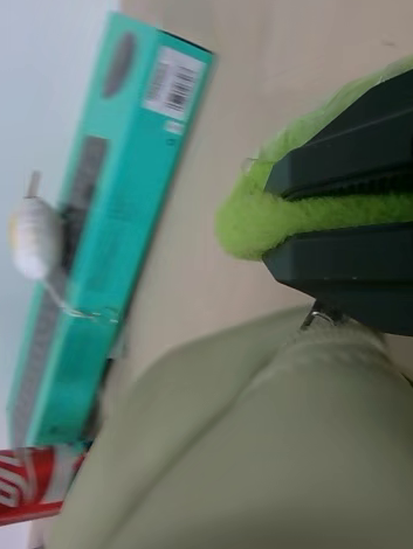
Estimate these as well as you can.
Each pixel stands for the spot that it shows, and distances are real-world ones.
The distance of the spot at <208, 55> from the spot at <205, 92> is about 26 millimetres.
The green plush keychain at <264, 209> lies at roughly 83 millimetres from the camera.
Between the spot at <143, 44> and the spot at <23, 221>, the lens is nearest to the spot at <143, 44>.
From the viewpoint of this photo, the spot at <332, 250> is 67 millimetres away.
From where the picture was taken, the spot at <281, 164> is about 80 millimetres away.
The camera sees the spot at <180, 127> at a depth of 359 millimetres.
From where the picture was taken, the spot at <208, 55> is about 341 millimetres away.
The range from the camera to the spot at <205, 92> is 350 millimetres.
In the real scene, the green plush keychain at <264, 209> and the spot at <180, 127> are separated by 296 millimetres, point to point.
